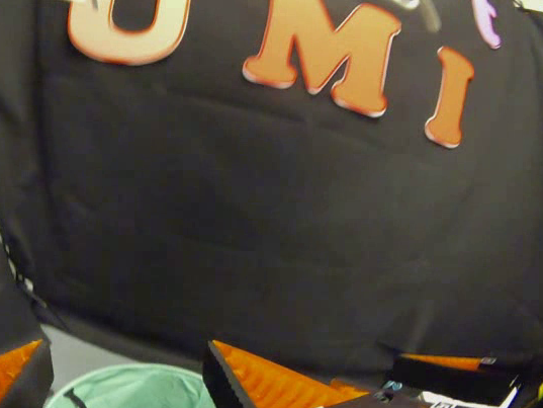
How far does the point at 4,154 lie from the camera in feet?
1.896

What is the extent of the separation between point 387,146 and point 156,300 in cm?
80.5

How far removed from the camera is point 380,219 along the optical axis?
88.3cm

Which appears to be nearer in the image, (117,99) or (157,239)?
(117,99)

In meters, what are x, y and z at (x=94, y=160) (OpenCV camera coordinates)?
(-0.405, -0.118, 0.662)

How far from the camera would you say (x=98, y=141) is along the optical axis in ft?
2.107

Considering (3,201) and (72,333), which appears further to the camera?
(72,333)

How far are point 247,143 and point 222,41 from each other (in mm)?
257

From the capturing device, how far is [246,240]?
0.828 m

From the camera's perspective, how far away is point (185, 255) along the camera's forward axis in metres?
0.819

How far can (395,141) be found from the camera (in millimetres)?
819

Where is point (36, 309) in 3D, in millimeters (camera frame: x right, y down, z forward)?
(-710, 404, 780)

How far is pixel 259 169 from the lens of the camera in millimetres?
749

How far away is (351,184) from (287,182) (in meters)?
0.177

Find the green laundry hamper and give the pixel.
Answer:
[185, 406]

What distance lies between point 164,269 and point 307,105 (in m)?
0.599

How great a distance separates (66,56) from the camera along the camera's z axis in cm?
51.3
